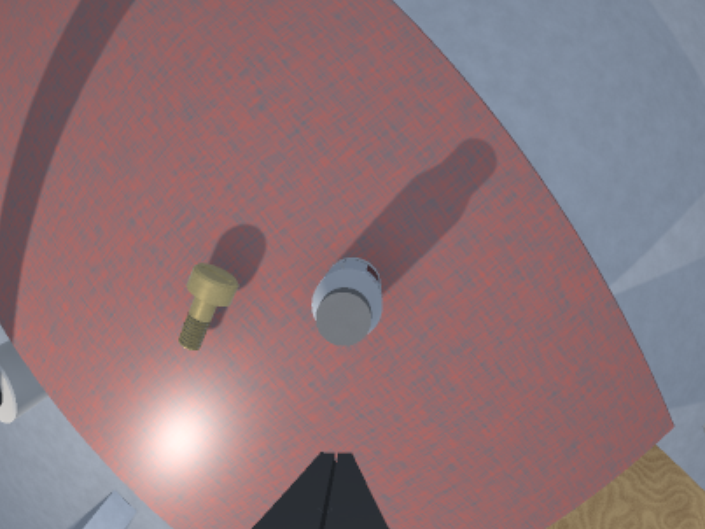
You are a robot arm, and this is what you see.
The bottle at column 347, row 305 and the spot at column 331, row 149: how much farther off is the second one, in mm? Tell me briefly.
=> Close to 84 mm.
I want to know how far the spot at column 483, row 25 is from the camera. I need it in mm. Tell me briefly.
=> 986 mm from the camera.
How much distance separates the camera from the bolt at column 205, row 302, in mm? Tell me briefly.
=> About 280 mm from the camera.
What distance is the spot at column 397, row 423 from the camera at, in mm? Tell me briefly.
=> Roughly 325 mm.
